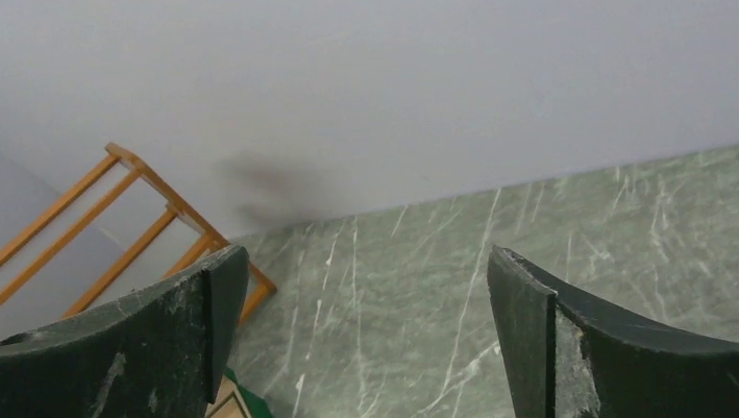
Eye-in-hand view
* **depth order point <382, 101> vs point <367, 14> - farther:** Point <382, 101>
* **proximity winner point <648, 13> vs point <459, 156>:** Point <648, 13>
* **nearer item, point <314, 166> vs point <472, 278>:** Point <472, 278>
